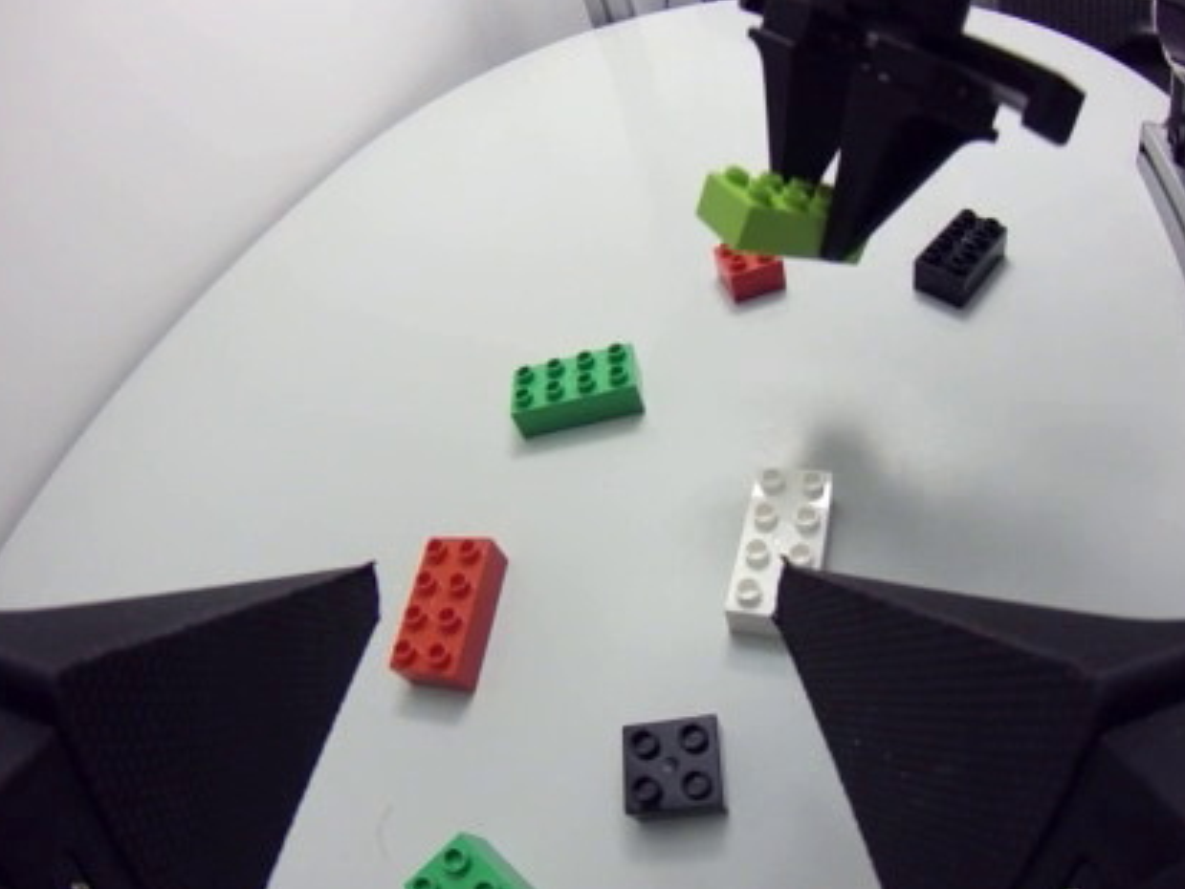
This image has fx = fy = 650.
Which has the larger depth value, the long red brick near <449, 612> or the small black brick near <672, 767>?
long red brick

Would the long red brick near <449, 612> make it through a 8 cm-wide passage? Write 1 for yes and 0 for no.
1

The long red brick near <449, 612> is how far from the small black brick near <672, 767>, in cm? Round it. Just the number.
11

